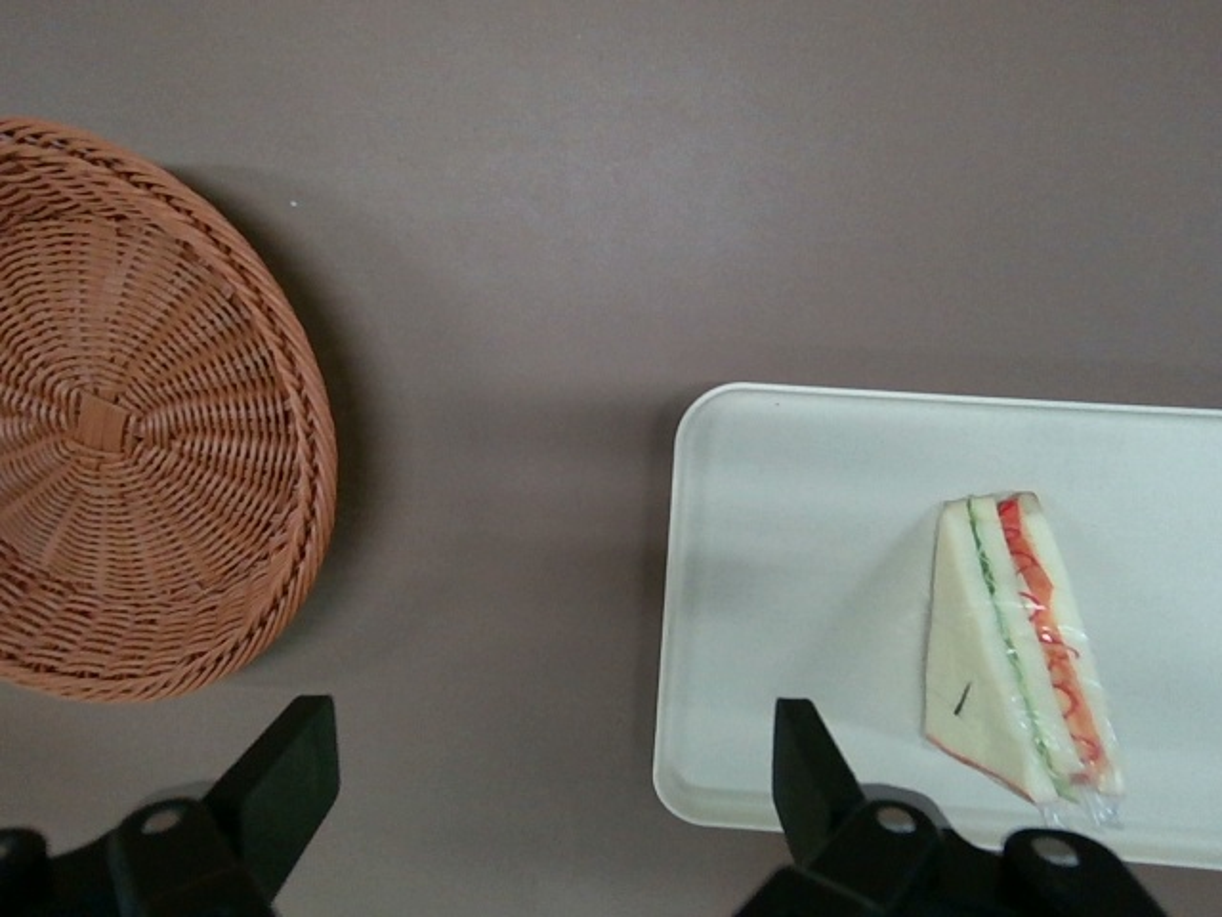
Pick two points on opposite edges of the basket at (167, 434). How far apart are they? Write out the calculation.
Physical size ≈ 26.5 cm
Opposite edges: (168, 174), (168, 696)
Size in pixels = 696 - 174 = 522 px
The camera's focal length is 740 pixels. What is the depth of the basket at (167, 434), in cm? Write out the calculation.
Depth = focal length × physical size / size in pixels = 740 × 26.5 / 522 = 37.6 cm
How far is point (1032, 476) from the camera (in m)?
0.391
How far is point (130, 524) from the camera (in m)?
0.419
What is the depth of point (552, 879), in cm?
47.4
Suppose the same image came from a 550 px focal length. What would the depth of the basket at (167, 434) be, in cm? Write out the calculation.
Depth = focal length × physical size / size in pixels = 550 × 26.5 / 522 = 27.9 cm
